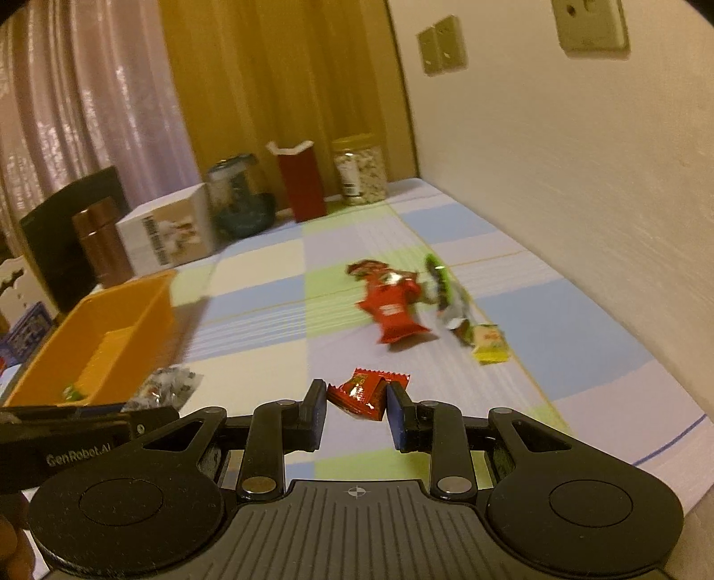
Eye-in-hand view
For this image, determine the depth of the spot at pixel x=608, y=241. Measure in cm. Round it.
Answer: 24 cm
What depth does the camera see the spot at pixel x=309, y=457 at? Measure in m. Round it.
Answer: 0.22 m
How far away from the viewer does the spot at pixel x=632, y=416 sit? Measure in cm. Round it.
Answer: 17 cm
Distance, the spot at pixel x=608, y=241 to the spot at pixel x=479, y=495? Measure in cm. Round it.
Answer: 30 cm
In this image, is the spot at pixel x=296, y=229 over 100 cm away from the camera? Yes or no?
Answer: No
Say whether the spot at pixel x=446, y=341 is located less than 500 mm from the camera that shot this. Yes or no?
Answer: Yes
